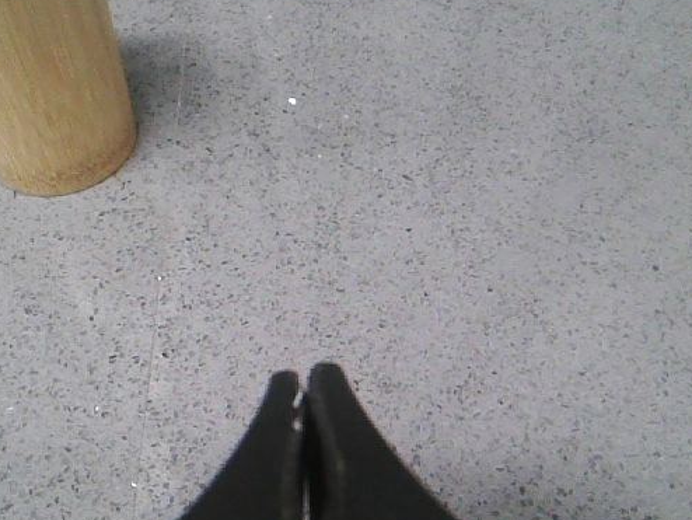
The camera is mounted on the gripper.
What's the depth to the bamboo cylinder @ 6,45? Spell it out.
twenty-five centimetres
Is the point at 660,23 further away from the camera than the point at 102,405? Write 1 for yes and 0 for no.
1
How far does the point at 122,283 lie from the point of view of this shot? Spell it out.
thirty-one centimetres
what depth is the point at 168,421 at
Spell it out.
twenty-eight centimetres
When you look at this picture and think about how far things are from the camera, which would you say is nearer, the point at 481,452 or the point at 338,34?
the point at 481,452
